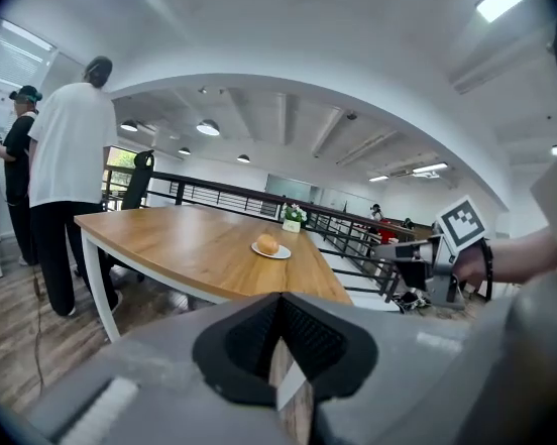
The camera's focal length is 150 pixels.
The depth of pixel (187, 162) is 5.44 m.
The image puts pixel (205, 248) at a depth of 0.47 m.
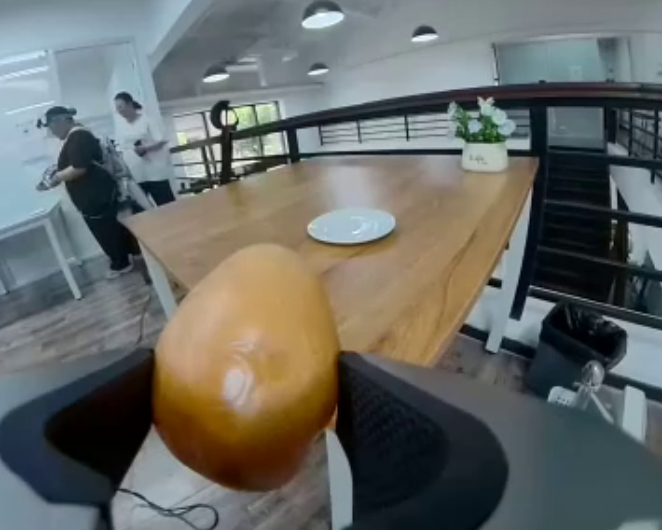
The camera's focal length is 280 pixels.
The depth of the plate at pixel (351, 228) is 0.51 m.
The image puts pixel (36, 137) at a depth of 1.64 m.
